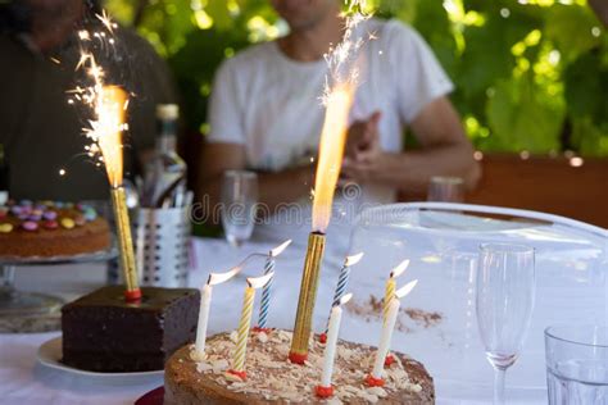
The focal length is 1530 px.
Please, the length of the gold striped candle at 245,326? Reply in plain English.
close to 0.09 meters
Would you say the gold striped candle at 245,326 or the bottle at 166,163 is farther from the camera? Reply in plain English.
The bottle, by depth.
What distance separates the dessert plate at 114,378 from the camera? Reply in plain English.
I'd estimate 1.52 meters.
